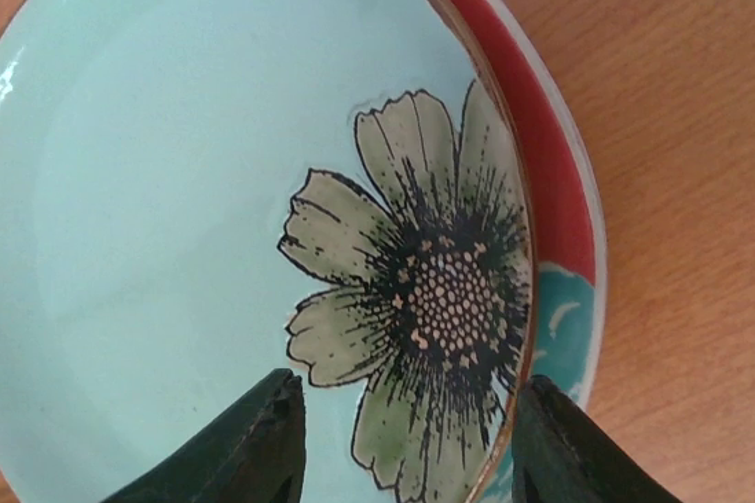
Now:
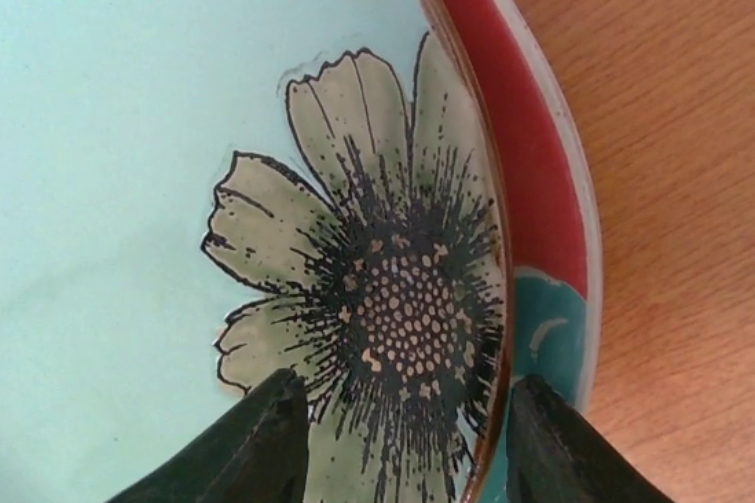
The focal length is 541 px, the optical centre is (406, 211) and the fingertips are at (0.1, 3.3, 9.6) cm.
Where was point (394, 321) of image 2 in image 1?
[439, 306]
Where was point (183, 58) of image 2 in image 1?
[266, 89]
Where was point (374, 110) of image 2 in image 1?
[428, 137]
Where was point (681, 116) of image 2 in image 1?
[673, 146]
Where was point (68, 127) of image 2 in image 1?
[164, 142]
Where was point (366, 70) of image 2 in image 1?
[422, 106]
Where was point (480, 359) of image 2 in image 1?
[511, 331]
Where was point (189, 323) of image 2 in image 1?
[264, 310]
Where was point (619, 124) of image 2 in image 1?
[623, 152]
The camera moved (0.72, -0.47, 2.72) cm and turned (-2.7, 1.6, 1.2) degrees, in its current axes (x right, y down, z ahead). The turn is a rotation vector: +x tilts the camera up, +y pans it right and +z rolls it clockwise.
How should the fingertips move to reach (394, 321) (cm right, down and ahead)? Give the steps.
Same point in image 1: (439, 306)
Lens distortion: small
With the camera's turn undone = (439, 306) rotated by (2.7, -1.6, -1.2) degrees = (425, 279)
Parallax in y = 279 - 321 = -42 px
Pixels from centre = 279 - 211 = 68 px
Depth = (focal length * move down - pixels from centre * move ahead) / parallax = (541 * (-0.47) - 68 * 2.72) / (-42) = (-254.27 - 184.96) / (-42) = -439.23 / (-42) = 10.5 cm
Right of the camera = (x - centre x) * depth / focal length = (394 - 406) * 10.5 / 541 = -0.2 cm
Down from the camera = (y - centre y) * depth / focal length = (321 - 211) * 10.5 / 541 = 2.1 cm
From the fingertips = (right, down, depth) - fingertips = (-0.2, 2.1, 10.5) - (0.1, 3.3, 9.6) = (-0.3, -1.2, 0.9) cm
Would closing now pinch that exact spot? maybe
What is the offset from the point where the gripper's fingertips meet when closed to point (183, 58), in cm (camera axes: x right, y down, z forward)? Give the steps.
Same point in image 1: (266, 89)
Lens distortion: small
With the camera's turn undone = (266, 89) rotated by (2.7, -1.6, -1.2) degrees = (245, 64)
Parallax in x = 245 - 183 = 62 px
Pixels from centre = 245 - 406 = -161 px
Depth = (focal length * move right - pixels from centre * move ahead) / parallax = (541 * 0.72 - (-161) * 2.72) / 62 = (389.52 - (-437.92)) / 62 = 827.44 / 62 = 13.3 cm
Right of the camera = (x - centre x) * depth / focal length = (183 - 406) * 13.3 / 541 = -5.5 cm
Down from the camera = (y - centre y) * depth / focal length = (58 - 211) * 13.3 / 541 = -3.8 cm
From the fingertips = (right, down, depth) - fingertips = (-5.5, -3.8, 13.3) - (0.1, 3.3, 9.6) = (-5.6, -7.1, 3.7) cm
Would closing now pinch that exact spot? no
